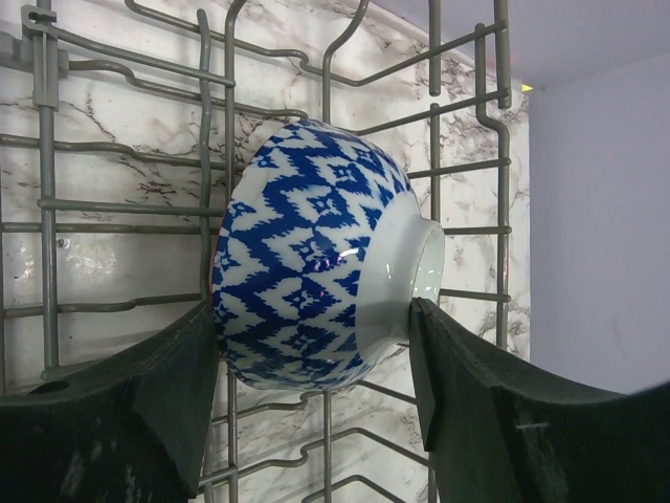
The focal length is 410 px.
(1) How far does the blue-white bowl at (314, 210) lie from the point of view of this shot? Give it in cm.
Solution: 12.5 cm, roughly.
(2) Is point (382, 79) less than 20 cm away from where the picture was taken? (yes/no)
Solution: No.
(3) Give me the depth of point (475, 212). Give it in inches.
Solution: I'd say 14.1 in.
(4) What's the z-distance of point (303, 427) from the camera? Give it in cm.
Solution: Somewhere near 22.9 cm.
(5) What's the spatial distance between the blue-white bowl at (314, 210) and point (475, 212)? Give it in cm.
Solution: Approximately 26.7 cm.
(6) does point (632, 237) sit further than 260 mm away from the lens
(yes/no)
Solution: Yes.
